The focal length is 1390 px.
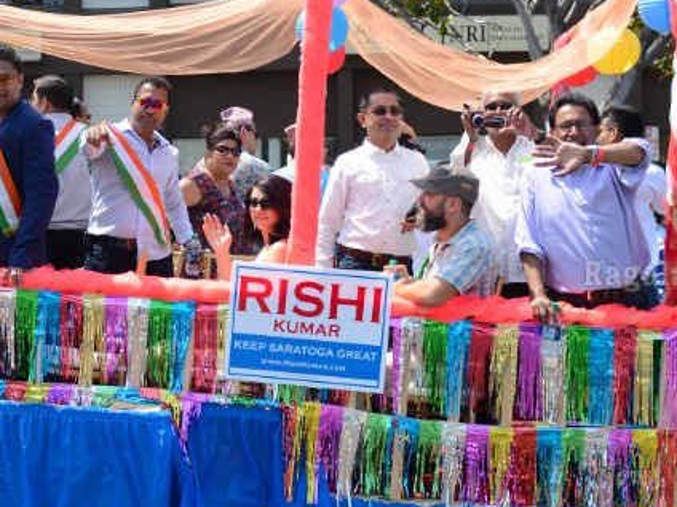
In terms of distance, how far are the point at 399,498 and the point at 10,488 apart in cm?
140

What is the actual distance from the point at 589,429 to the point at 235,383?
1269 mm

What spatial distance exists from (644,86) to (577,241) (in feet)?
65.1

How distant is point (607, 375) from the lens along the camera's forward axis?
5.09m

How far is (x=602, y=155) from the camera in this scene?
5.68 meters

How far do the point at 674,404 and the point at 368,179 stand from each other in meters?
2.28

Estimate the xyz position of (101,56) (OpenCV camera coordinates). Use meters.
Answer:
(-0.98, -0.82, 5.66)

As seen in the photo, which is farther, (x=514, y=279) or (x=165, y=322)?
(x=514, y=279)

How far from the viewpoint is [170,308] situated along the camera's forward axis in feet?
16.5

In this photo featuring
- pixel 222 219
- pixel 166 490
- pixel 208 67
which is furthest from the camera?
pixel 222 219

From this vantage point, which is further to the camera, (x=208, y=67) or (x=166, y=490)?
(x=208, y=67)

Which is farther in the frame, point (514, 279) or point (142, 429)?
point (514, 279)

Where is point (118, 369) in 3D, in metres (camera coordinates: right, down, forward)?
(-0.80, 0.42, 5.04)

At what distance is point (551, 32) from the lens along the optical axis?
15.2 meters

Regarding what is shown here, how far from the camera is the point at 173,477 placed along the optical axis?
4.94 meters

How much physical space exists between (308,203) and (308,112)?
335 mm

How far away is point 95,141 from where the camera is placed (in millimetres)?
6980

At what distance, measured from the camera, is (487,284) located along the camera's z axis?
537cm

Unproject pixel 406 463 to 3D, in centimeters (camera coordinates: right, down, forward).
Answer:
(24, 76, 509)

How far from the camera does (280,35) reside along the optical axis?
585cm

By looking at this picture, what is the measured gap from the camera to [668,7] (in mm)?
5633

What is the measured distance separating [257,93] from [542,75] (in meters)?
18.6

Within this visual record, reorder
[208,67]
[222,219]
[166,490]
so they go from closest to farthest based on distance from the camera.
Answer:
1. [166,490]
2. [208,67]
3. [222,219]
